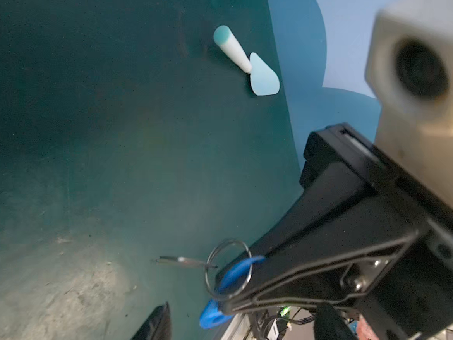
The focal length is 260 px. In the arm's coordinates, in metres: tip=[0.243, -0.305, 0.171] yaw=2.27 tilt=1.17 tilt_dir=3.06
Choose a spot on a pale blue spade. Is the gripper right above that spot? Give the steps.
Pale blue spade: at (265, 82)
Where the gripper would land: (37, 281)
Gap right in the image ≈ 0.302 m
Gap up in the image ≈ 0.280 m
Image right, in the arm's axes = (cos(yaw), sin(yaw)) = (cos(2.27), sin(2.27)) = (-0.644, 0.765)
Image up, in the arm's axes = (-sin(yaw), cos(yaw)) = (-0.765, -0.644)
Move = gap right * image right + gap up * image up = 0.302 * (-0.644, 0.765) + 0.280 * (-0.765, -0.644) = (-0.409, 0.051) m
Goal = tip + move = (0.243, -0.305) + (-0.409, 0.051) = (-0.166, -0.254) m
Distance to move = sqrt((-0.409)^2 + 0.051^2) = 0.412 m
Lined up (within 0.02 m)? 0.412 >= 0.02, so no
